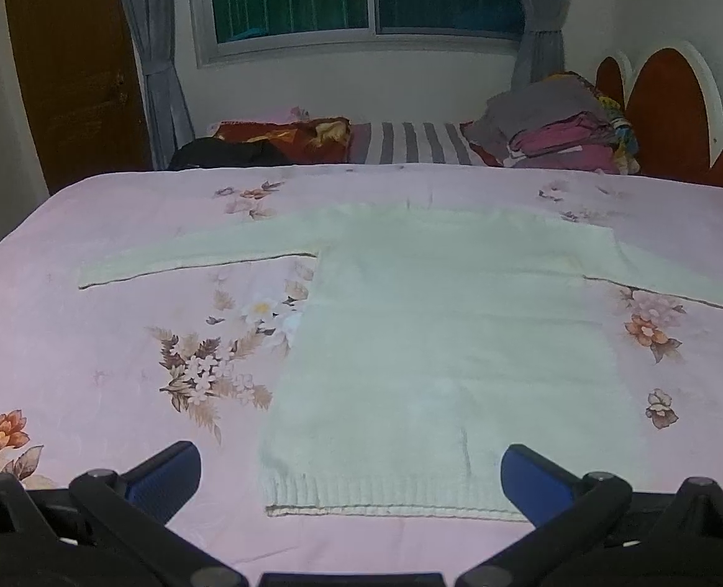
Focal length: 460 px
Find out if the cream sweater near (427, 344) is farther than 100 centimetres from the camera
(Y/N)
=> N
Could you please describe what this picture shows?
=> A pale green long-sleeved sweater lies spread out on a pink floral sheet in a bedroom, with two gripper jaws in the foreground and a window and piled fabrics behind.
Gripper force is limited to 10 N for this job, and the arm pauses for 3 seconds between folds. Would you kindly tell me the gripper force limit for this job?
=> 10 N
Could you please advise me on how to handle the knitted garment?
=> Grip it gently by a doubled edge and lift slowly so the knit does not stretch or snag.
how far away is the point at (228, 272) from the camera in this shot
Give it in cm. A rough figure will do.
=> Roughly 63 centimetres
